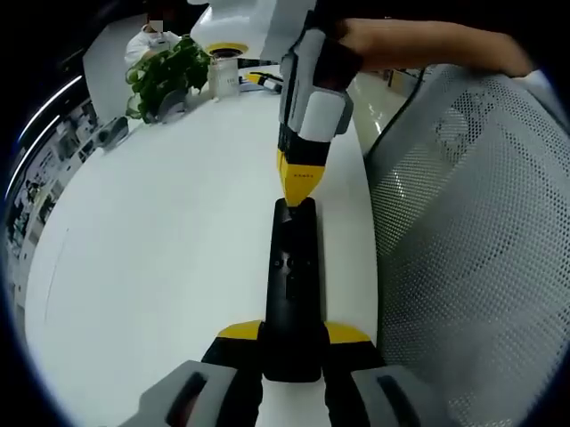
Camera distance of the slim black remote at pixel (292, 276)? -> 4.7 inches
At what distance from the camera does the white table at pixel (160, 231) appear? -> 6.7 inches
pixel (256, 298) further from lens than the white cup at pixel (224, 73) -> nope
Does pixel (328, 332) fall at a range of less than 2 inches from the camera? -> nope
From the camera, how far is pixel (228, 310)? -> 5.0 inches
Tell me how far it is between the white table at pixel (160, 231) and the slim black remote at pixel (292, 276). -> 6.2 inches
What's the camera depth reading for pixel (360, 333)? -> 3.4 inches
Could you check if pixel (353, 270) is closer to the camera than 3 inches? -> nope
